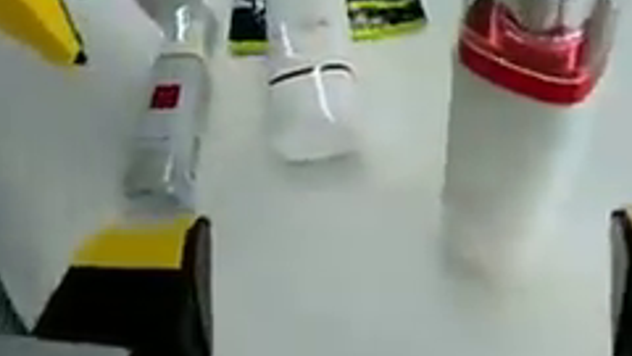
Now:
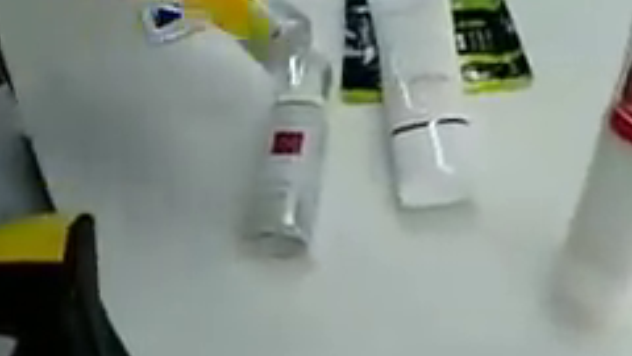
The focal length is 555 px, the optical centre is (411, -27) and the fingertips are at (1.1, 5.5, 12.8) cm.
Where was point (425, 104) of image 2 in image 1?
[305, 51]
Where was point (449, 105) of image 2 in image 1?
[332, 51]
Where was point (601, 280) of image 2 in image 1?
[488, 237]
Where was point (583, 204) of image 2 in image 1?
[450, 150]
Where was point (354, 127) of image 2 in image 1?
[244, 79]
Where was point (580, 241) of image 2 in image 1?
[454, 192]
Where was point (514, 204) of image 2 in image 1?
[404, 154]
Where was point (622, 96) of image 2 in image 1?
[470, 26]
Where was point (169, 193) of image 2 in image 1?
[59, 155]
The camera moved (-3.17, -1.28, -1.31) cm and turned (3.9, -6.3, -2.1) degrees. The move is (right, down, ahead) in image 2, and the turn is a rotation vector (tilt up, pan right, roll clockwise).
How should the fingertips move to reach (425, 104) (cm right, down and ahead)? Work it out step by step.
Match in image 1: (305, 51)
Lens distortion: small
With the camera's turn undone = (305, 51) rotated by (-3.9, 6.3, 2.1) degrees = (363, 86)
Disparity in x = 363 - 425 = -62 px
Pixels from centre = 363 - 411 = -48 px
Depth = (focal length × move right - pixels from centre × move ahead) / disparity = (555 × (-3.17) - (-48) × (-1.31)) / (-62) = (-1759.35 - 62.88) / (-62) = -1822.23 / (-62) = 29.4 cm
Right of the camera ≈ 0.8 cm
Down from the camera ≈ 7.1 cm
Offset = (right, down, depth) - fingertips = (0.8, 7.1, 29.4) - (1.1, 5.5, 12.8) = (-0.3, 1.6, 16.6) cm
Between the fingers? no
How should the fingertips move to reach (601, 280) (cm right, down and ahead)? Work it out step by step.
Match in image 1: (488, 237)
Lens distortion: too large to triangulate
Estimated depth ≈ 19.1 cm
Right of the camera ≈ 7.8 cm
Down from the camera ≈ 12.5 cm
Offset = (right, down, depth) - fingertips = (7.8, 12.5, 19.1) - (1.1, 5.5, 12.8) = (6.7, 7.0, 6.3) cm
Between the fingers? no
